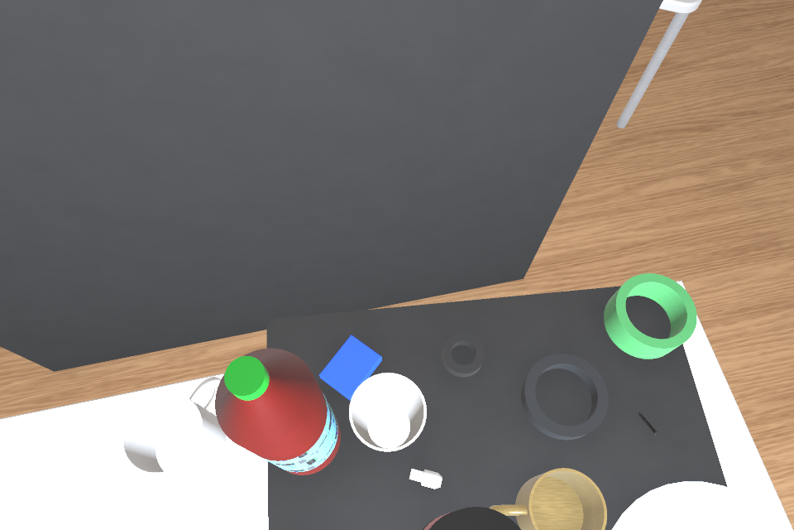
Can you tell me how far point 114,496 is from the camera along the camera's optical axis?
0.69 meters

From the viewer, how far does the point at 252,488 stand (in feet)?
2.27

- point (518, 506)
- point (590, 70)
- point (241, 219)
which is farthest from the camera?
point (241, 219)

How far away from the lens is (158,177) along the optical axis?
2.800 feet

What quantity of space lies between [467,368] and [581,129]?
482 mm

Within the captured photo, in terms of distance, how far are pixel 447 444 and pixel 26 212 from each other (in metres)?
0.69

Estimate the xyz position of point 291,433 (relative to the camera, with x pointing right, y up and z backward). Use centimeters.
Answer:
(-8.7, -13.9, -48.3)

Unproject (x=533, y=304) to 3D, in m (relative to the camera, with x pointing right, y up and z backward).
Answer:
(0.183, -0.053, -0.786)

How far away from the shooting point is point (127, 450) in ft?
2.05

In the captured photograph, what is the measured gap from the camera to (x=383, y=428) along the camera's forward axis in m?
0.71

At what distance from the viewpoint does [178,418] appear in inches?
28.38

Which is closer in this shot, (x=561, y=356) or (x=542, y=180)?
(x=561, y=356)

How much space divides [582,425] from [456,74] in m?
0.48

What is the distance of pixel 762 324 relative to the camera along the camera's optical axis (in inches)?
59.55

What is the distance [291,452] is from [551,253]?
1.21m

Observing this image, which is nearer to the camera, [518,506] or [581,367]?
[518,506]

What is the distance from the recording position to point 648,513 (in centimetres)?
66.7
